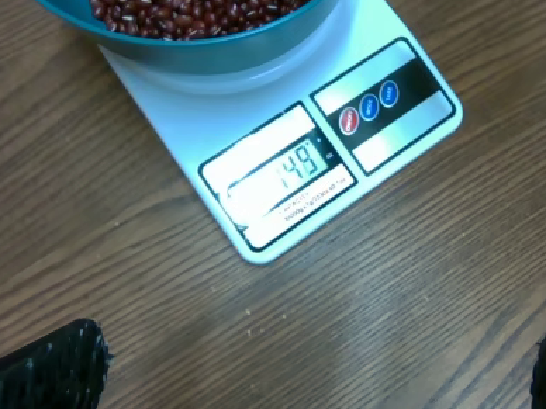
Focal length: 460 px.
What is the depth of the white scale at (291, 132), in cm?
26.2
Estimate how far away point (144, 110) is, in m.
0.243
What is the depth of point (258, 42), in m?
0.186
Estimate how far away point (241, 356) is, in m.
0.240
